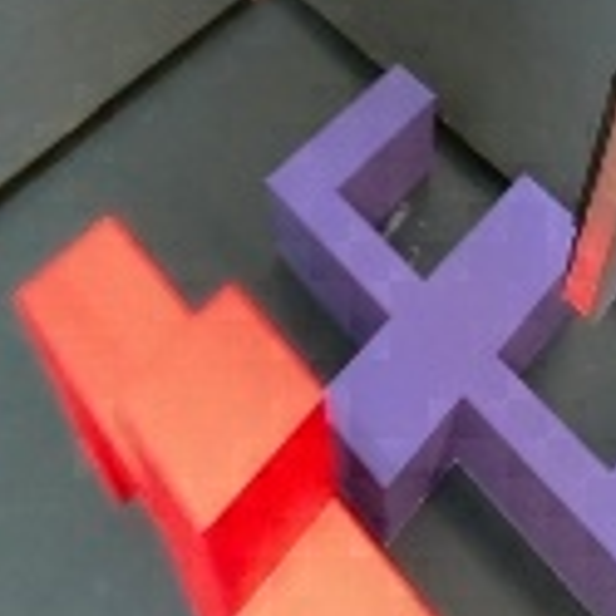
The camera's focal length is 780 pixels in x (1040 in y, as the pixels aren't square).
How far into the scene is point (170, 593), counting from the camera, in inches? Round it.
10 in
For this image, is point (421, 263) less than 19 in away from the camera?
yes
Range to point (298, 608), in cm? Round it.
17 cm
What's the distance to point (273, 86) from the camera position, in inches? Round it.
13 in
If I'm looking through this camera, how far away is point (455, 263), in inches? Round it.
10 in
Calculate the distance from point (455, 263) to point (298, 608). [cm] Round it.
11 cm
